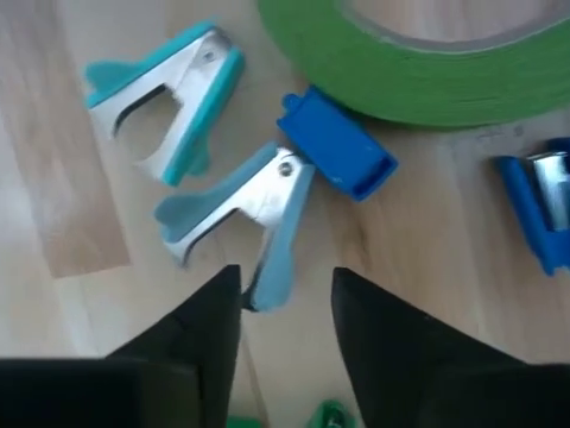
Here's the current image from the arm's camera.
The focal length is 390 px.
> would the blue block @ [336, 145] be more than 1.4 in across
nope
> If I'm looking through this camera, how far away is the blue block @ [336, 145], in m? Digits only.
0.112
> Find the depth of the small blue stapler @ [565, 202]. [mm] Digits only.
105
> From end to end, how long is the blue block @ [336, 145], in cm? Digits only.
4.0
